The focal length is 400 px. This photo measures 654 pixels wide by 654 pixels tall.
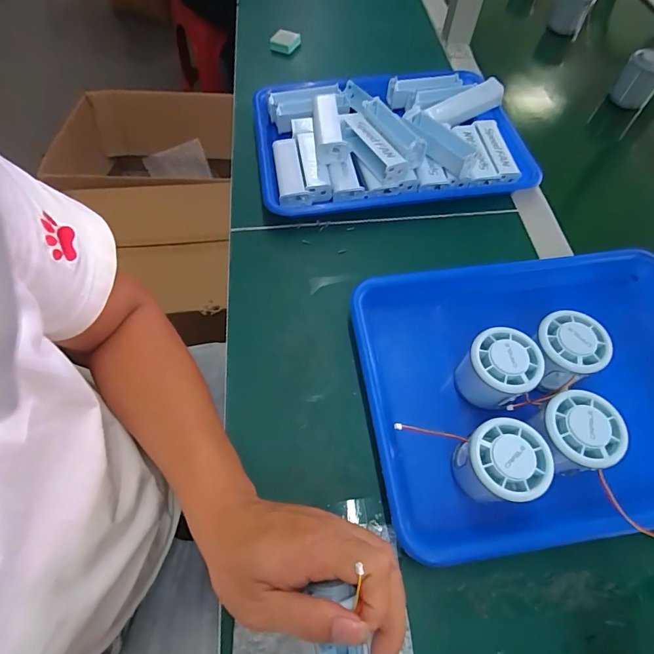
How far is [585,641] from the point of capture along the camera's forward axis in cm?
27.8

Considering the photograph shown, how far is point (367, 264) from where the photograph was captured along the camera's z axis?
440 millimetres

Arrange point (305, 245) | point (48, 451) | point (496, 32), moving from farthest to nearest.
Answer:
point (496, 32) → point (305, 245) → point (48, 451)

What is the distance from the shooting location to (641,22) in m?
1.116

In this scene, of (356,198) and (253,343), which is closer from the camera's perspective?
(253,343)

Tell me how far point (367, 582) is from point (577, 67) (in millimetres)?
1582

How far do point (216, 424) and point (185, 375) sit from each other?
0.160ft

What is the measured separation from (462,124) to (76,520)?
598mm

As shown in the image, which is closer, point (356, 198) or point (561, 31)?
point (356, 198)

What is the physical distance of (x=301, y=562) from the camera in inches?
8.94

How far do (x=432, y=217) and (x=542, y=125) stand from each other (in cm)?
122.9

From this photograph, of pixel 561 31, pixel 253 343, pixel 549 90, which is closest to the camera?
pixel 253 343

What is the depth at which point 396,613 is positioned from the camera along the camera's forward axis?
23.2 centimetres

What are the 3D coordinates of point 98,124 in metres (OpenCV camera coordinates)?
(-0.665, -0.588, 1.154)

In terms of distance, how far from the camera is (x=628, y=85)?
1.958 ft

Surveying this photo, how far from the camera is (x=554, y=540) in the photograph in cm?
28.9

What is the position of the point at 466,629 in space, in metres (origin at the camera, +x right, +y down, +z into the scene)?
(0.099, 0.215, 0.283)

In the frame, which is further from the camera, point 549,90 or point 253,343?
point 549,90

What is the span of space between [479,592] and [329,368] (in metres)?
0.210

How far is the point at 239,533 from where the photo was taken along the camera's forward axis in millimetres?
252

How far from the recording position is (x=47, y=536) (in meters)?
0.271

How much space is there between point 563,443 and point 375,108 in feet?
1.386

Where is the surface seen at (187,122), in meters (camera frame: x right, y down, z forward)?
(-0.403, -0.592, 1.147)
